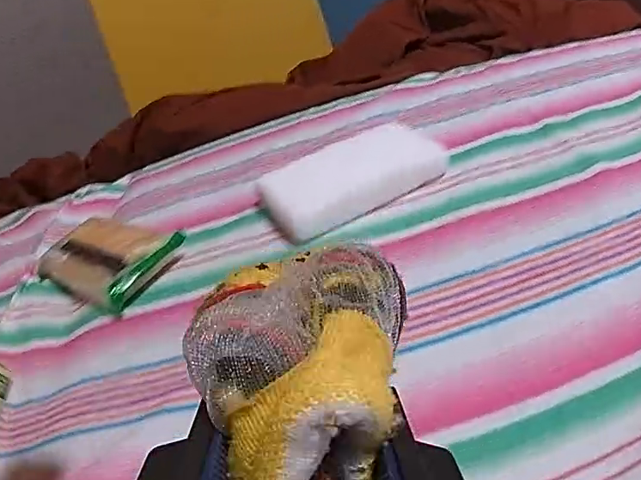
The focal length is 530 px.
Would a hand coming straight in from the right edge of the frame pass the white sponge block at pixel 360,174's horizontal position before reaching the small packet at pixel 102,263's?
Yes
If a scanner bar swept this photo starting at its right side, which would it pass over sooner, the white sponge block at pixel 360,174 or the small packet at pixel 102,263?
The white sponge block
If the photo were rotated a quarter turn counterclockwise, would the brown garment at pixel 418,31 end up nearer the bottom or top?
Top
